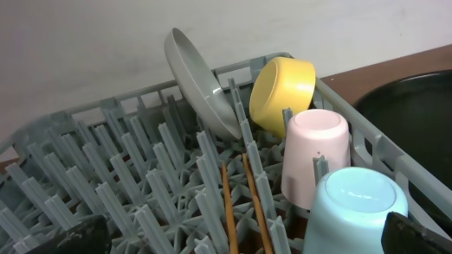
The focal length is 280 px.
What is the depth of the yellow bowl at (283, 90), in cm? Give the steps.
Actual span ~ 10.3 cm
Edge pixels: (265, 127), (299, 59)
Apparent span = sqrt((299 - 265)**2 + (127 - 59)**2) = 76 px
Depth = focal length * actual span / apparent span = 280 * 10.3 / 76 = 37.9 cm
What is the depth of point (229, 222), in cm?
29.6
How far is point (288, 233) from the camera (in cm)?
28.7
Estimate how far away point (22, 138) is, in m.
0.48
